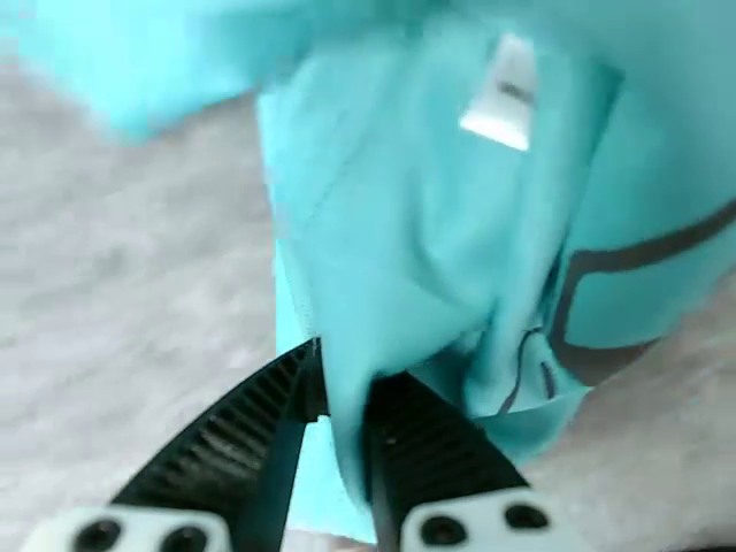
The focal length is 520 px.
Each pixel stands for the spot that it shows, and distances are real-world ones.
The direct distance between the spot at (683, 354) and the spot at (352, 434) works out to 4.2 in.
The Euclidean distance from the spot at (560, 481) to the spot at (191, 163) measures 6.2 in.
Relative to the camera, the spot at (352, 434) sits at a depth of 4.4 in.
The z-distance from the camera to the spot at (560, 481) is 7.1 in.
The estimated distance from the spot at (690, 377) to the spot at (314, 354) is 4.6 in.
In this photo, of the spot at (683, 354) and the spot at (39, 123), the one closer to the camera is the spot at (39, 123).
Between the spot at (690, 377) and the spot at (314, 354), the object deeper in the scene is the spot at (690, 377).
